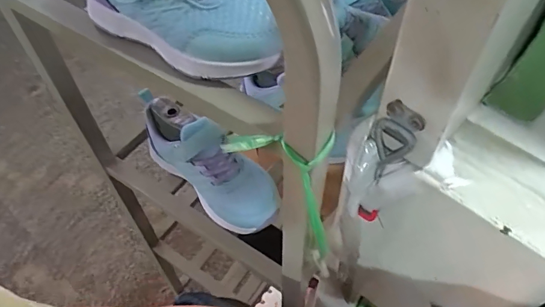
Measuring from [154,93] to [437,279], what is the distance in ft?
1.127

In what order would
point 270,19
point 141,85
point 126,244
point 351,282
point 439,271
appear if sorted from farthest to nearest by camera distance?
point 126,244, point 141,85, point 351,282, point 439,271, point 270,19

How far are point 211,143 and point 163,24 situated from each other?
0.626ft

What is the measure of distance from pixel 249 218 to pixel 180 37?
0.748 feet

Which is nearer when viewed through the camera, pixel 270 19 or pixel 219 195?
pixel 270 19

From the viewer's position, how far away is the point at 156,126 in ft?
1.533

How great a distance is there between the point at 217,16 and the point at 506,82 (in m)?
0.207

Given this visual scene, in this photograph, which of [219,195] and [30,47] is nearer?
[30,47]

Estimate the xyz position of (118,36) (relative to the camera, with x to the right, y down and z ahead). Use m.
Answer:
(-0.102, -0.078, 0.280)

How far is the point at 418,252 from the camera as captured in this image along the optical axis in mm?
306

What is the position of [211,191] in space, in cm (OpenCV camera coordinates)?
(-6.4, 4.0, 43.8)

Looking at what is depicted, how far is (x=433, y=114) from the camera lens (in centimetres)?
22.4

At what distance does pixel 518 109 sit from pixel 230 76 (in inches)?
7.76

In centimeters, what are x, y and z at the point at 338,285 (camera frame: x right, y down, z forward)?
(7.1, 14.1, 45.0)

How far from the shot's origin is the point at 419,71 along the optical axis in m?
0.212

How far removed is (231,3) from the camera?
0.239m

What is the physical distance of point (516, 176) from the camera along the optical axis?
0.252 meters

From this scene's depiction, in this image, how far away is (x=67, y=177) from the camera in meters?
1.464

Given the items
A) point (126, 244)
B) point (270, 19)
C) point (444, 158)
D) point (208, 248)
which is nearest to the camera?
point (270, 19)

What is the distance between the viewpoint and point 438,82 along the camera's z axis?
0.210 m

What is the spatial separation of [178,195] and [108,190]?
3.469 feet

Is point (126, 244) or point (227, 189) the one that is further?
point (126, 244)

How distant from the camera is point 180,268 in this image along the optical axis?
0.708 m
